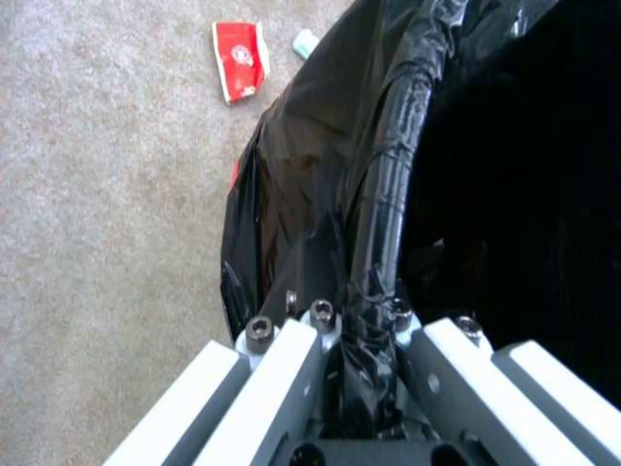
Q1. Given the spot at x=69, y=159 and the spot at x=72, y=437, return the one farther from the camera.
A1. The spot at x=69, y=159.

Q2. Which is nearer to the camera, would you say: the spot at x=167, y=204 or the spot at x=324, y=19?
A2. The spot at x=167, y=204.

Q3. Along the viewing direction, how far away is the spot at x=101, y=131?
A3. Approximately 47.1 cm.

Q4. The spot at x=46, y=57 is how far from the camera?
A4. Approximately 48.7 cm.

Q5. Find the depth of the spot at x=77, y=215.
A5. Approximately 41.4 cm.

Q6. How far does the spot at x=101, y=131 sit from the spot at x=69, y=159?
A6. Approximately 5.6 cm.

